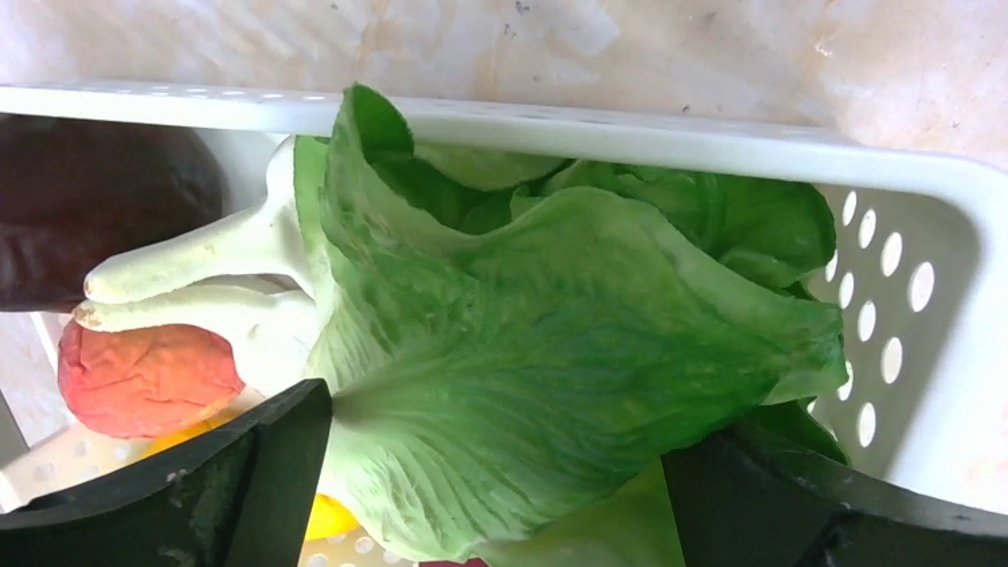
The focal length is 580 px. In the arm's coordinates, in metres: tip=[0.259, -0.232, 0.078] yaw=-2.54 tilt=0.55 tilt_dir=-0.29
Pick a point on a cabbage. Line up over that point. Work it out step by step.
Cabbage: pixel (554, 336)
Where the gripper would land: (487, 397)
Offset right in the picture ~ 0.025 m
Offset up in the picture ~ 0.038 m
Picture right, in the arm's axes = (cos(yaw), sin(yaw)) = (cos(-2.54), sin(-2.54)) = (-0.824, -0.566)
Picture up, in the arm's axes = (-sin(yaw), cos(yaw)) = (0.566, -0.824)
Move = offset right * picture right + offset up * picture up = 0.025 * (-0.824, -0.566) + 0.038 * (0.566, -0.824) = (0.001, -0.045) m
New position = tip + move = (0.259, -0.232) + (0.001, -0.045) = (0.260, -0.277) m
Length of the move = sqrt(0.001**2 + (-0.045)**2) = 0.045 m
Lined up before moving (within 0.02 m)? 0.045 >= 0.02, so no
